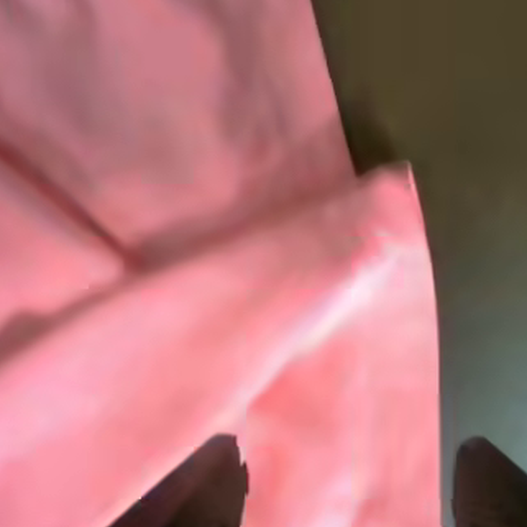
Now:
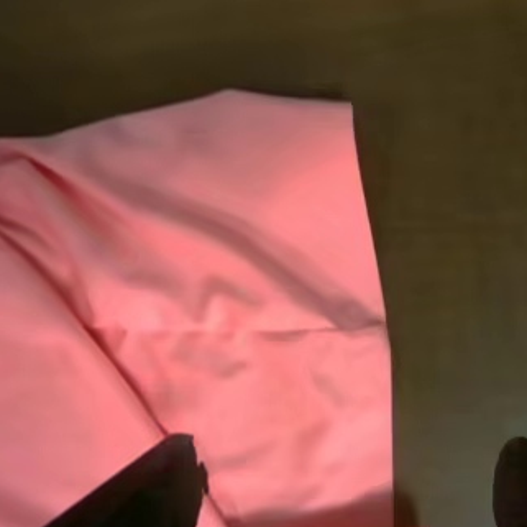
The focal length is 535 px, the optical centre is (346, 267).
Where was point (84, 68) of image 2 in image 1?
out of view
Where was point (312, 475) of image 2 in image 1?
[291, 504]
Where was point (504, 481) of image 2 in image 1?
on the gripper
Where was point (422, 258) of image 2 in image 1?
[451, 208]
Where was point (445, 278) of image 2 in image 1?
[484, 239]
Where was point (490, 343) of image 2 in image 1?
out of view
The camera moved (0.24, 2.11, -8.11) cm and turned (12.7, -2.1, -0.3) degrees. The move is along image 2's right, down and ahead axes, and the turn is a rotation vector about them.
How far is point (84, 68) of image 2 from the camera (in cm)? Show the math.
In image 1: out of view, so can't triangulate
Depth by eye ≈ 25.7 cm
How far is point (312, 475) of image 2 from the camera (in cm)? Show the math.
In image 1: (291, 504)
Lens distortion: small
Corrected for the turn = (291, 504) rotated by (-12.7, 2.1, 0.3) degrees = (303, 663)
Parallax in y = 663 − 475 = 188 px
Pixels from centre = 663 − 267 = 396 px
Depth = (focal length × move down − pixels from centre × move ahead) / parallax = (535 × 2.11 − 396 × (-8.11)) / 188 = (1128.85 − (-3211.56)) / 188 = 4340.41 / 188 = 23.1 cm
